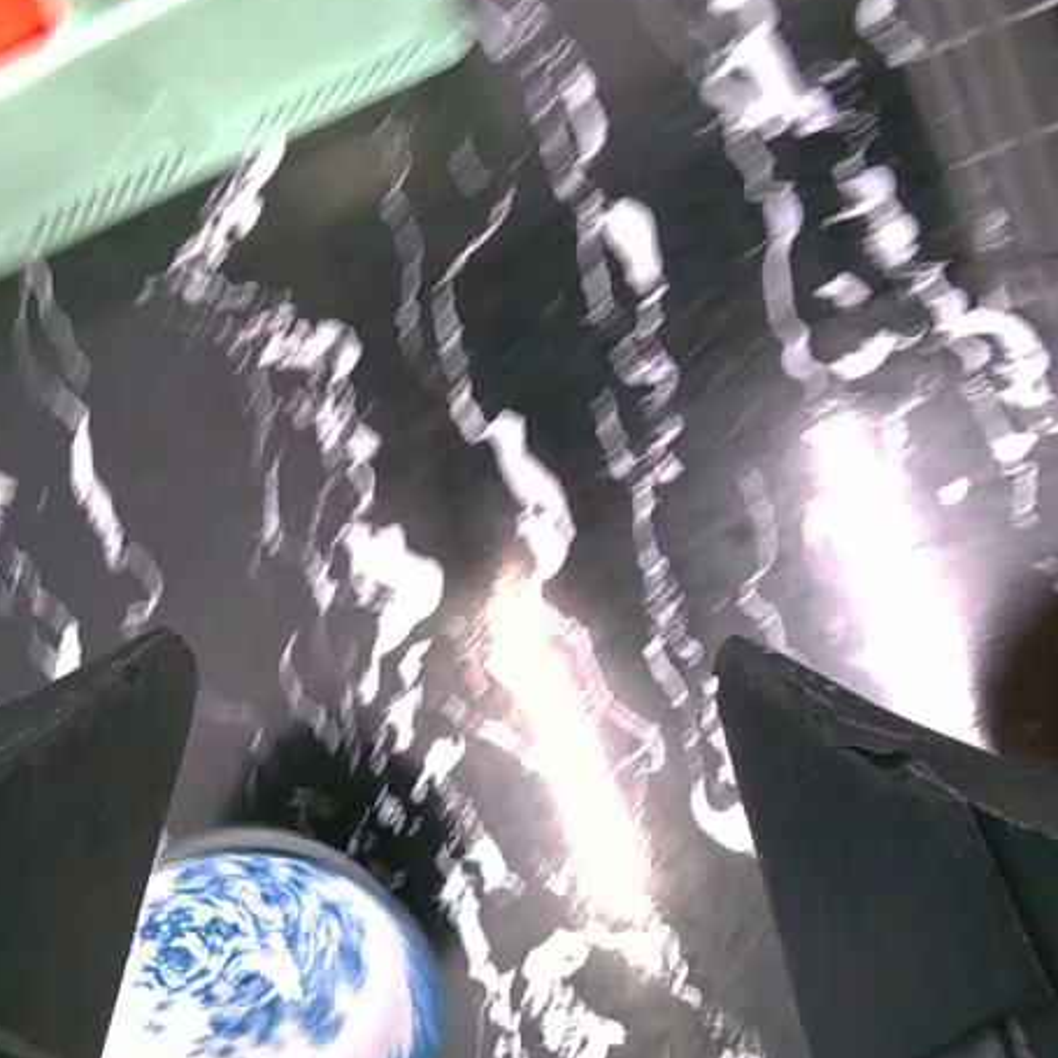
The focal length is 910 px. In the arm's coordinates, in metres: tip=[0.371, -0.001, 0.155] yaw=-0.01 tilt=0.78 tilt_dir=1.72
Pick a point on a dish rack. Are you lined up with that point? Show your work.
Dish rack: at (1056, 75)
Spot straight below the gripper: (532, 550)
Offset right in the picture ≈ 0.146 m
Offset up in the picture ≈ 0.138 m
Picture right, in the arm's axes = (cos(yaw), sin(yaw)) = (cos(-0.01), sin(-0.01)) = (1.000, -0.010)
Picture up, in the arm's axes = (-sin(yaw), cos(yaw)) = (0.010, 1.000)
Move = offset right * picture right + offset up * picture up = 0.146 * (1.000, -0.010) + 0.138 * (0.010, 1.000) = (0.147, 0.137) m
New position = tip + move = (0.371, -0.001) + (0.147, 0.137) = (0.518, 0.136) m
Length of the move = sqrt(0.147^2 + 0.137^2) = 0.201 m
Lined up (within 0.02 m)? 0.201 >= 0.02, so no
